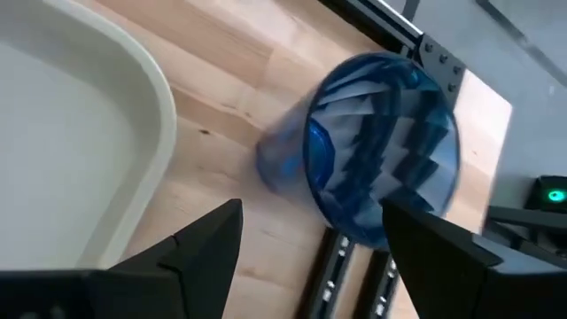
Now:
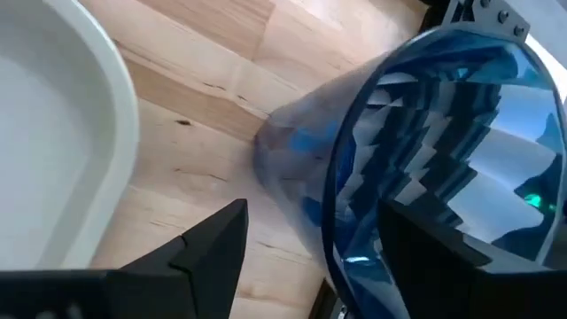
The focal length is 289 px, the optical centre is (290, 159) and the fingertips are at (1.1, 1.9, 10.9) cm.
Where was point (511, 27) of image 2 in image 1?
[451, 66]
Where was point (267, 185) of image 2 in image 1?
[267, 181]
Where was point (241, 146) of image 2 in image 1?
[246, 151]
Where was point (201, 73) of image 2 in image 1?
[218, 96]
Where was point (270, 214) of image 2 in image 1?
[271, 207]
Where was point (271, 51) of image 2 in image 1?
[270, 82]
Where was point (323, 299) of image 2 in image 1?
[313, 280]
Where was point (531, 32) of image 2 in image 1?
[469, 69]
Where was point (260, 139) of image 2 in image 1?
[262, 144]
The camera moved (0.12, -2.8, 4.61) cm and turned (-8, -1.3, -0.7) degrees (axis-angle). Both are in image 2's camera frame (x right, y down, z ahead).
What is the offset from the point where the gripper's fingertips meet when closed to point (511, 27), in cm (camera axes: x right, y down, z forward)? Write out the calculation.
Same point in image 1: (451, 66)
Lens distortion: small
With the camera's turn undone = (451, 66) rotated by (8, 1.3, 0.7) degrees = (471, 20)
Shift in x = 471 - 511 = -40 px
Pixels from centre = 471 - 290 = 181 px
Depth = (focal length * move right - pixels from centre * move ahead) / shift = (289 * 0.12 - 181 * 4.61) / (-40) = (34.68 - 834.41) / (-40) = -799.73 / (-40) = 20.0 cm
Right of the camera ~ 15.5 cm
Down from the camera ~ -9.2 cm
From the fingertips = (right, down, depth) - fingertips = (15.5, -9.2, 20.0) - (1.1, 1.9, 10.9) = (14.4, -11.1, 9.1) cm
Would closing now pinch that exact spot? no
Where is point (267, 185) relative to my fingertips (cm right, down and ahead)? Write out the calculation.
Same point in image 1: (267, 181)
Lens distortion: small
With the camera's turn undone = (267, 181) rotated by (8, 1.3, 0.7) degrees = (274, 140)
Shift in y = 140 - 185 = -45 px
Pixels from centre = 140 - 159 = -19 px
Depth = (focal length * move down - pixels from centre * move ahead) / shift = (289 * (-2.8) - (-19) * 4.61) / (-45) = (-809.2 - (-87.59)) / (-45) = -721.61 / (-45) = 16.0 cm
Right of the camera = (x - centre x) * depth / focal length = (267 - 290) * 16.0 / 289 = -1.3 cm
Down from the camera = (y - centre y) * depth / focal length = (185 - 159) * 16.0 / 289 = 1.4 cm
From the fingertips = (right, down, depth) - fingertips = (-1.3, 1.4, 16.0) - (1.1, 1.9, 10.9) = (-2.4, -0.5, 5.1) cm
Would closing now pinch that exact spot? no
